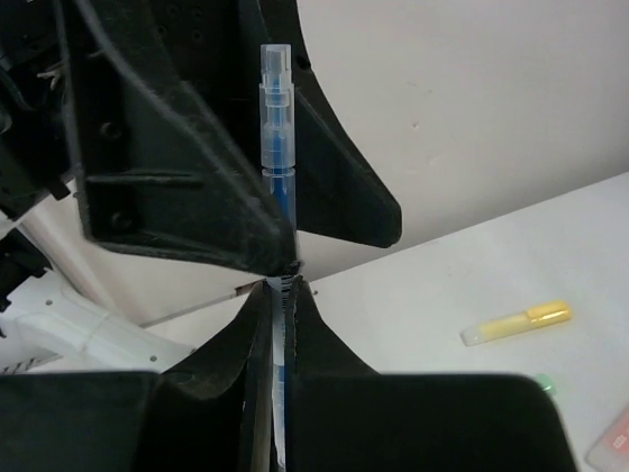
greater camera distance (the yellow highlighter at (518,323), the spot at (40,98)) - The yellow highlighter at (518,323)
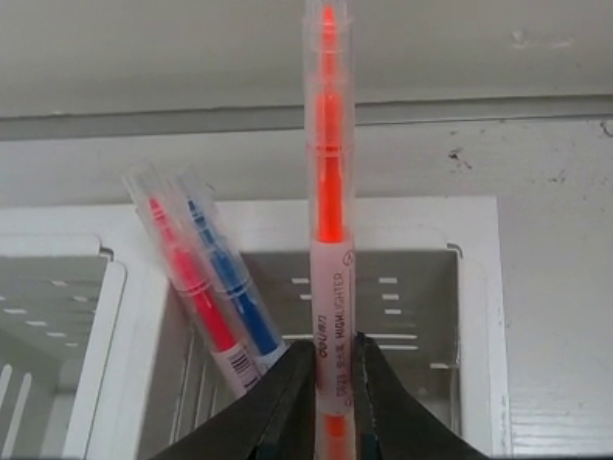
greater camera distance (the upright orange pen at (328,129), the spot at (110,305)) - The spot at (110,305)
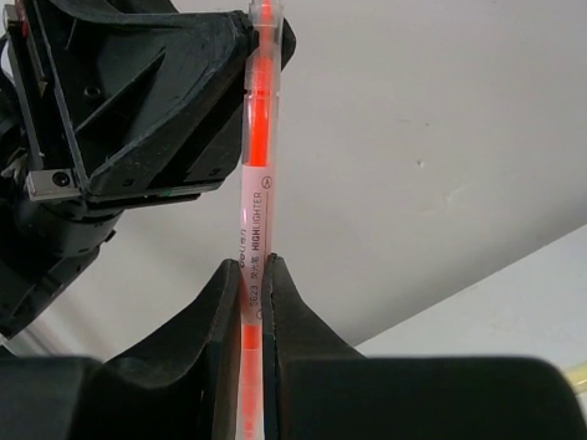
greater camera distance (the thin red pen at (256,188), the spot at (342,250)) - The spot at (342,250)
